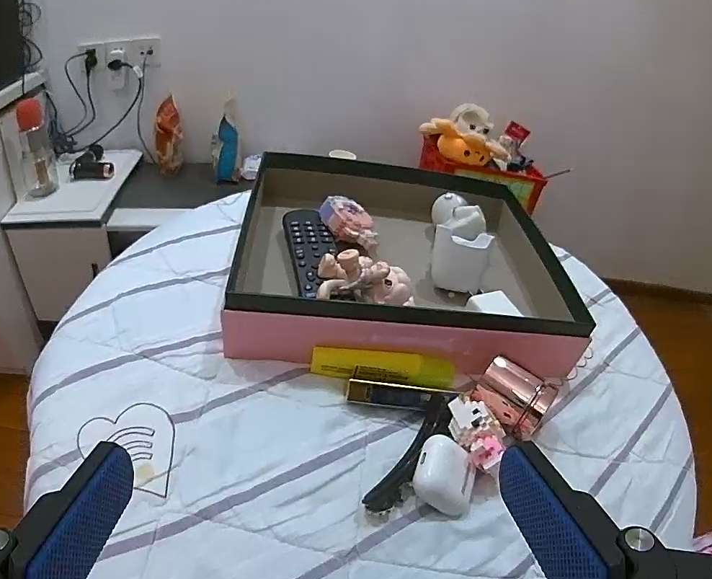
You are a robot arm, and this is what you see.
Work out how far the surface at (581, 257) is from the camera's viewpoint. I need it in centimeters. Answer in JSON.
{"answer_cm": 169.7}
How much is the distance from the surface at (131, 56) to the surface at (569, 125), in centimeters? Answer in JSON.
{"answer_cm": 137.8}
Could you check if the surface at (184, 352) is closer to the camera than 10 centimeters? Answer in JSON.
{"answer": false}
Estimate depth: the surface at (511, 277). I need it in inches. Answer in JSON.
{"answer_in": 17.5}
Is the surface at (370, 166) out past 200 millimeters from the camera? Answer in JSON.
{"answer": true}
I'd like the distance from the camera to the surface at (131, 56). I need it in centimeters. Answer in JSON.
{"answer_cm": 99.8}
